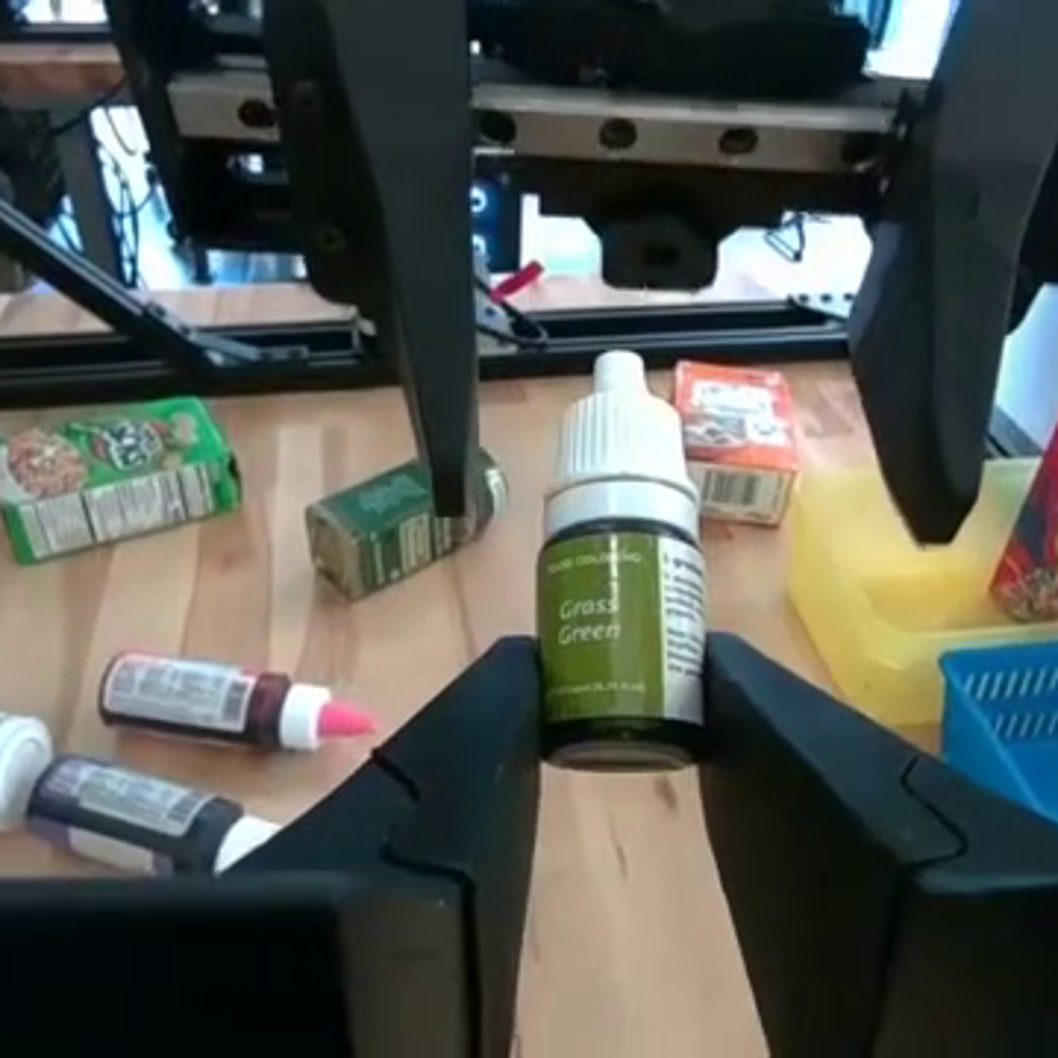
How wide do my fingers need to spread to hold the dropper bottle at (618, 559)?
approximately 1.8 centimeters

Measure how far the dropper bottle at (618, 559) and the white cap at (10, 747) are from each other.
approximately 35.8 centimeters

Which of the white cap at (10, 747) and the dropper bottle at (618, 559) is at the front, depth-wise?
the dropper bottle

